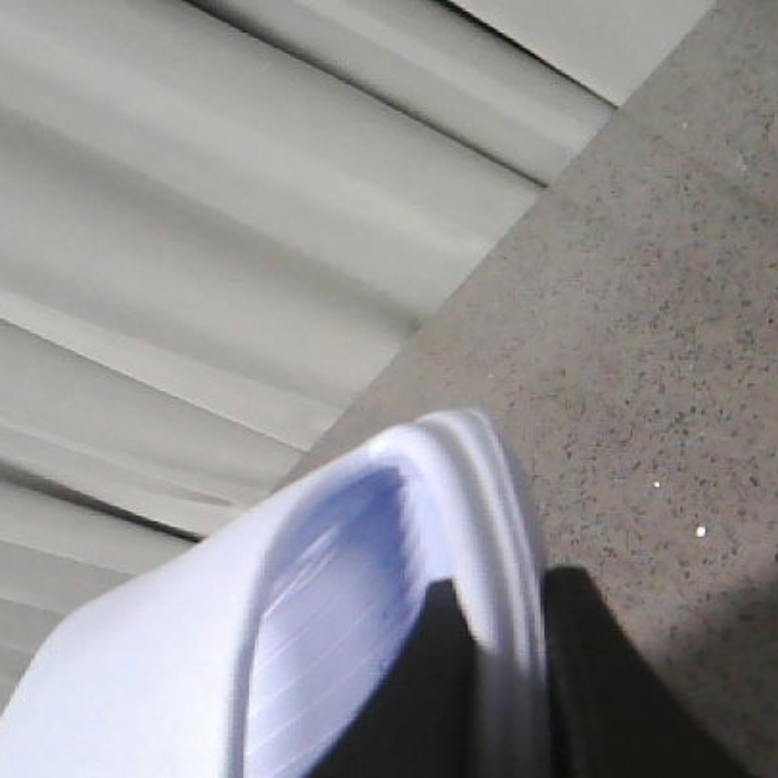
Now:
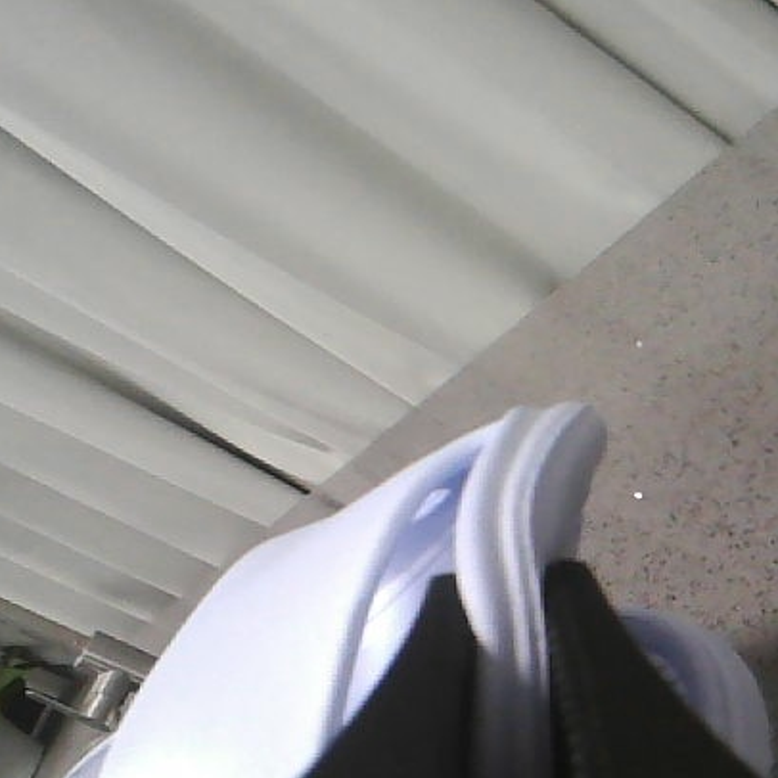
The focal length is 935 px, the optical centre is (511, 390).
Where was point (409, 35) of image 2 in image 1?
[246, 128]
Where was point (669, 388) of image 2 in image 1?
[518, 412]
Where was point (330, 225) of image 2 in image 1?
[200, 300]
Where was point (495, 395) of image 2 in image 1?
[377, 434]
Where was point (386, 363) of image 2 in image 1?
[273, 417]
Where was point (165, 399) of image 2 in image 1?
[62, 482]
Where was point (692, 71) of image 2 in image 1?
[502, 133]
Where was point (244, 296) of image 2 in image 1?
[126, 374]
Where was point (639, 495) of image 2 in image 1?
hidden
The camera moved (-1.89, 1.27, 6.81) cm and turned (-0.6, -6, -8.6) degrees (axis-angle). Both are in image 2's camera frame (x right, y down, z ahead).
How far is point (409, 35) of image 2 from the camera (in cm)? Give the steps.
Same point in image 1: (246, 128)
Lens distortion: small
With the camera's turn undone = (246, 128) rotated by (0.6, 6, 8.6) degrees = (390, 94)
Parallax in y = 94 - 35 = 59 px
Pixels from centre = 94 - 390 = -296 px
Depth = (focal length * move down - pixels from centre * move ahead) / parallax = (935 * 1.27 - (-296) * 6.81) / 59 = (1187.45 - (-2015.76)) / 59 = 3203.21 / 59 = 54.3 cm
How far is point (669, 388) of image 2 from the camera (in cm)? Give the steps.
Same point in image 1: (518, 412)
Lens distortion: small
With the camera's turn undone = (518, 412) rotated by (0.6, 6, 8.6) degrees = (613, 411)
Parallax in x = 613 - 669 = -56 px
Pixels from centre = 613 - 511 = 102 px
Depth = (focal length * move right - pixels from centre * move ahead) / parallax = (935 * (-1.89) - 102 * 6.81) / (-56) = (-1767.15 - 694.62) / (-56) = -2461.77 / (-56) = 44.0 cm
